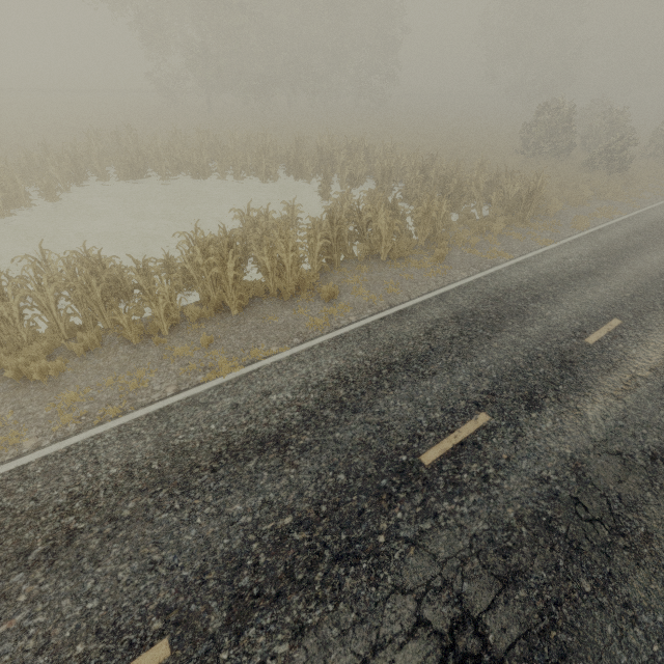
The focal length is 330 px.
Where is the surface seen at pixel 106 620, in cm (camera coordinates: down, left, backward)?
(339, 265, -389)

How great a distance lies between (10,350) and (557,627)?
10.8 meters

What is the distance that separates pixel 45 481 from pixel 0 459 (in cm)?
120

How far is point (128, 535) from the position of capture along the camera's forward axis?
180 inches

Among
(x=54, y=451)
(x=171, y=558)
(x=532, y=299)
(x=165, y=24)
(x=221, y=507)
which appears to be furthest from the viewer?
(x=165, y=24)

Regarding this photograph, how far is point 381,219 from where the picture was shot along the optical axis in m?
11.1

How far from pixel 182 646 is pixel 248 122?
109ft

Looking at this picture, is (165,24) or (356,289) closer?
(356,289)

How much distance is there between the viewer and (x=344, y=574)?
14.3 feet

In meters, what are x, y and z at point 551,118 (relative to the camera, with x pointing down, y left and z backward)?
(-14.61, -15.04, -22.75)

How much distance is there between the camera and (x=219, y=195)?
703 inches

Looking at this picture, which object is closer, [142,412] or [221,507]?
[221,507]

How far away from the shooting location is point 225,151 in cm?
1928

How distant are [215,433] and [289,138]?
24373 mm

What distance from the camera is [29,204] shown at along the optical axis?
14.1 meters

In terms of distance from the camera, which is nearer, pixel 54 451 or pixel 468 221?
pixel 54 451

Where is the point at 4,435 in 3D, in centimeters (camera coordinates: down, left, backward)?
(184, 584, -592)

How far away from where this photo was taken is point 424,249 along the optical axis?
12.5 metres

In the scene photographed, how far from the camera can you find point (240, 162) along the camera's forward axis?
715 inches

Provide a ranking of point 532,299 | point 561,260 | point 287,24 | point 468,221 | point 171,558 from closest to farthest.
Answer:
point 171,558 < point 532,299 < point 561,260 < point 468,221 < point 287,24

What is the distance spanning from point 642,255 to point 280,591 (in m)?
15.9
